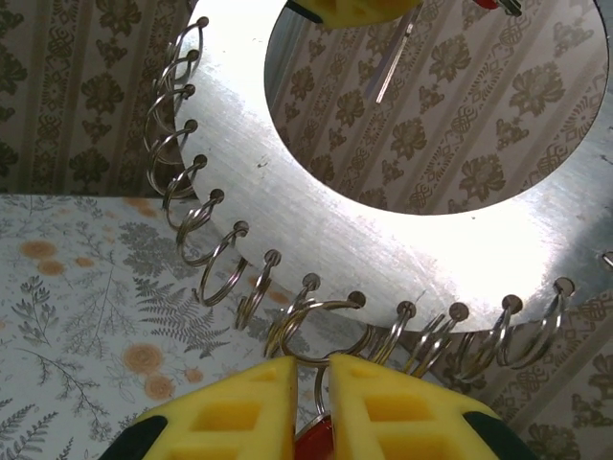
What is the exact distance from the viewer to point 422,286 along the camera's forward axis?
0.085m

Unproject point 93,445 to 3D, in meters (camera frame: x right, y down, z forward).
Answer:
(-0.179, 0.179, 0.307)

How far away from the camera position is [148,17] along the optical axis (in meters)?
0.620

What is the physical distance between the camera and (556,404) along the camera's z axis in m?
0.511

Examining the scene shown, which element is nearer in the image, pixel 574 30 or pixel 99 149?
pixel 574 30

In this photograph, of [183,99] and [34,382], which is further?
[34,382]

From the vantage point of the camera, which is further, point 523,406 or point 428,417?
point 523,406

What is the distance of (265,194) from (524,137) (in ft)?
1.809

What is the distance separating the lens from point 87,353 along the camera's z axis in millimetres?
377

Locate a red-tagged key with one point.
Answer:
[330, 446]

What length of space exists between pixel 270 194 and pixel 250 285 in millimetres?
521

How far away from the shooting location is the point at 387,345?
85 millimetres

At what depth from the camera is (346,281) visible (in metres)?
0.088

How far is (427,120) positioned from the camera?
620 mm

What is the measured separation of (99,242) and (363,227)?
0.548 meters

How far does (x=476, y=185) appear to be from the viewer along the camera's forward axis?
0.573 metres

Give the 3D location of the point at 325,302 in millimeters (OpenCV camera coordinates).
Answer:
(4, 17, 88)

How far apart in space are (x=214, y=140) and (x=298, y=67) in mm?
773
